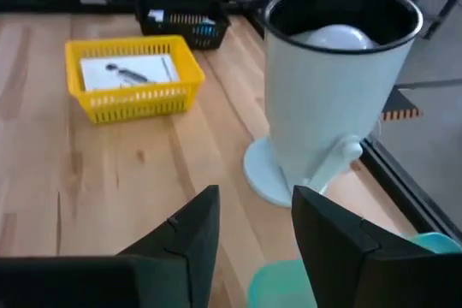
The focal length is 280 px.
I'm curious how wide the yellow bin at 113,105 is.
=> 15.3 centimetres
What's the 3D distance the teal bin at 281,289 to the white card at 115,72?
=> 31.4 centimetres
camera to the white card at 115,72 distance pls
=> 35.2 centimetres
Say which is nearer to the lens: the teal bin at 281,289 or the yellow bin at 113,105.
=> The teal bin
